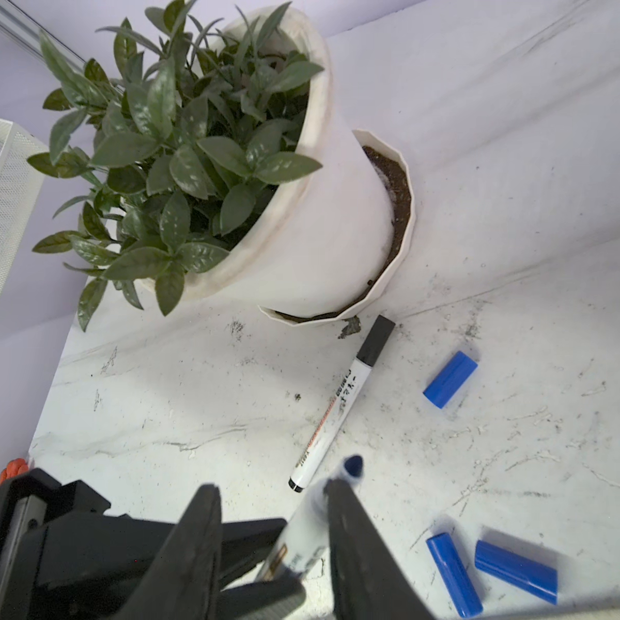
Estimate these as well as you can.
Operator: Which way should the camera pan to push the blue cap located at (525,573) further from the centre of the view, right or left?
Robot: left
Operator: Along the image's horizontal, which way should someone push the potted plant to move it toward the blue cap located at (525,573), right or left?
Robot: right
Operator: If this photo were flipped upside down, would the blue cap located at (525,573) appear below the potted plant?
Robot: no
